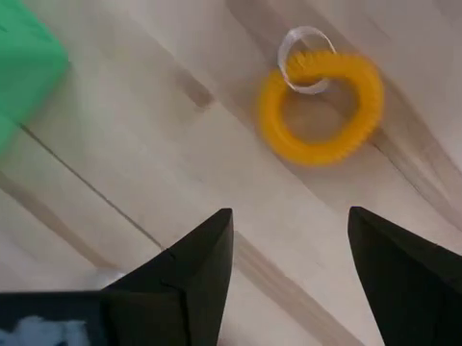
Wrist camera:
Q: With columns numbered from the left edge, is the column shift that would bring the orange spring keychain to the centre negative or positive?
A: negative
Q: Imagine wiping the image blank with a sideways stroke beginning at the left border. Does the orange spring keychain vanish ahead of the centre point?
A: no
